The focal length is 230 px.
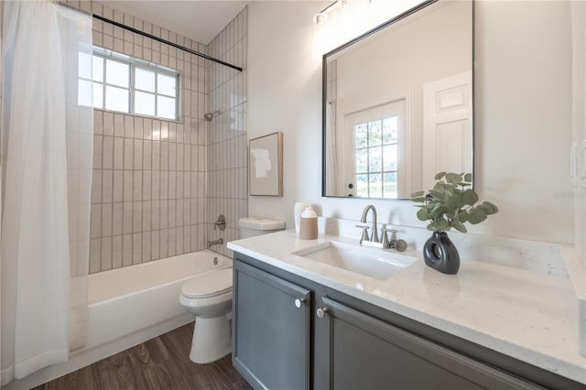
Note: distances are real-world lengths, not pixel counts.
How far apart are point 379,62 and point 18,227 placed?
81.9 inches

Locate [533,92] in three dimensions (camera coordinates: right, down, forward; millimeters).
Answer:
(847, -363, 807)

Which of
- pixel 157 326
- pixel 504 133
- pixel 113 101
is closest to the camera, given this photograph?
pixel 504 133

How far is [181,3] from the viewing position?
2012 millimetres

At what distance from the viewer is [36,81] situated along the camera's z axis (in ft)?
4.11

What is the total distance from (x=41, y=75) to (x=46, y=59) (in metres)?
0.11

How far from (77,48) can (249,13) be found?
134cm

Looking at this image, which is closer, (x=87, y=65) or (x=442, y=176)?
(x=442, y=176)

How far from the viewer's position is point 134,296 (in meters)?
1.65

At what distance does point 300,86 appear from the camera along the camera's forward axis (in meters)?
1.60

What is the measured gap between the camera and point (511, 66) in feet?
2.79

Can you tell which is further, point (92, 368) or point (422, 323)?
point (92, 368)

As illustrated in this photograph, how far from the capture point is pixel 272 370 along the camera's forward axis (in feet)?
3.32

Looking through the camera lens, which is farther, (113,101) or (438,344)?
(113,101)

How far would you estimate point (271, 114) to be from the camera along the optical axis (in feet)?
5.98

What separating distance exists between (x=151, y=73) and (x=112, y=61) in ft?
1.07

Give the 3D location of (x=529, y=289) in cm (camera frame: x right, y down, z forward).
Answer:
(68, 27, 66)

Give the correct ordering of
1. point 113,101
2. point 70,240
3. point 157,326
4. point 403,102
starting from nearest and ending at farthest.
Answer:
point 403,102, point 70,240, point 157,326, point 113,101

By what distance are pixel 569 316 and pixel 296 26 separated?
1.93 meters

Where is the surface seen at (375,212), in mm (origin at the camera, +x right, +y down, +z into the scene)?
(410, 88, 1133)

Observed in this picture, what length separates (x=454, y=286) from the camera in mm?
695

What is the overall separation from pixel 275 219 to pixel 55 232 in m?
1.30

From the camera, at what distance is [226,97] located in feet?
7.68
